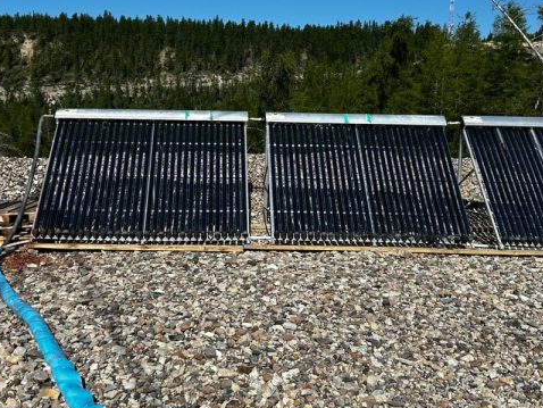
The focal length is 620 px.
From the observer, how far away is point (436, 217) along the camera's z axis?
923 cm

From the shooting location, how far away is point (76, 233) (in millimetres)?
8749

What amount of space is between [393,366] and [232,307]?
1.90m

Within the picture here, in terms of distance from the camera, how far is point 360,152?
992 centimetres

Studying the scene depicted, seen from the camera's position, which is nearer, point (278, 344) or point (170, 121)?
point (278, 344)

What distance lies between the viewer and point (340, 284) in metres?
7.50

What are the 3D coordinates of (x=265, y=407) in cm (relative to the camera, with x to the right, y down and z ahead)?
(-5, 161, 498)

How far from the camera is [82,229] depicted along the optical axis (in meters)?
8.78

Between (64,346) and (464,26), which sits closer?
(64,346)

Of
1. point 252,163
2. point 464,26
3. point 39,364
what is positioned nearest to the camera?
point 39,364

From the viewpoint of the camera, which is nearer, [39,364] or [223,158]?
[39,364]

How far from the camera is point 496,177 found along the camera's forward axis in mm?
9676

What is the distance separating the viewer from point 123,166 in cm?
960

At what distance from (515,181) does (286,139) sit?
365cm

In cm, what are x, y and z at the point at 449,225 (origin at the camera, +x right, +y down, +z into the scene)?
(262, 31, 913)

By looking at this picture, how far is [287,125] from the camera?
10.2 meters

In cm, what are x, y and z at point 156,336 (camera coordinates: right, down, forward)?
(-111, 128, 604)

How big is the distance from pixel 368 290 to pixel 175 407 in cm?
312

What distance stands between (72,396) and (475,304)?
450 centimetres

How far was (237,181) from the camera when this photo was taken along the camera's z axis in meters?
9.33

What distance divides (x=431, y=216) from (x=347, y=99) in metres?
34.2

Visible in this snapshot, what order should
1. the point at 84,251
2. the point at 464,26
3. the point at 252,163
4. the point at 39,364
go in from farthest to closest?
1. the point at 464,26
2. the point at 252,163
3. the point at 84,251
4. the point at 39,364

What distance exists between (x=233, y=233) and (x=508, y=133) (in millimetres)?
5029
